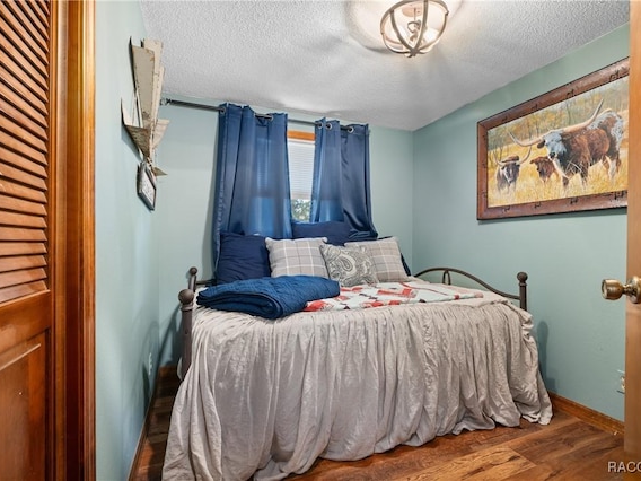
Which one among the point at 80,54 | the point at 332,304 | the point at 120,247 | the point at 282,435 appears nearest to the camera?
the point at 80,54

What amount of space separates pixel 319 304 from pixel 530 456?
129 cm

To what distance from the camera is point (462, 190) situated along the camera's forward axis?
2.81 metres

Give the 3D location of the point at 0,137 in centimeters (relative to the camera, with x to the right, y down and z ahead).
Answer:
(-53, -17, 55)

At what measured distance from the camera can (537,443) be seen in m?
1.65

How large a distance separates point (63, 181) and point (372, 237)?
2610 mm

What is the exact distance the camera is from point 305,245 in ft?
8.41

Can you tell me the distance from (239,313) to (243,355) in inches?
10.0

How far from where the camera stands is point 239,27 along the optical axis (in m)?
1.82

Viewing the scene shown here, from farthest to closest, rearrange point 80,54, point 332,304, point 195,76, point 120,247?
point 195,76, point 332,304, point 120,247, point 80,54

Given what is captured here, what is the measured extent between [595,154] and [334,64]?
1.70 meters

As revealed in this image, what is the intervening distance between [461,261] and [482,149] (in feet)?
3.17

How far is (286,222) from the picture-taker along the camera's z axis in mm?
2867

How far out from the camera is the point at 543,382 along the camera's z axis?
6.75 ft

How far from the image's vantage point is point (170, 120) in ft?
8.70

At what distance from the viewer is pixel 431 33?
1.70m

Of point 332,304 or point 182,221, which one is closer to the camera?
point 332,304

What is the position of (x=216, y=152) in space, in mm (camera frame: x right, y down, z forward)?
(-900, -757, 2793)

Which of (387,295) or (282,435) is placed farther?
(387,295)

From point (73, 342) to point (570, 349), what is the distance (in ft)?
8.26

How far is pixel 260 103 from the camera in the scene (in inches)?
111

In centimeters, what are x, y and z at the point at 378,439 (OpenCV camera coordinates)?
(30, 101, 161)

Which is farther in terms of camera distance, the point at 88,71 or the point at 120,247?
the point at 120,247
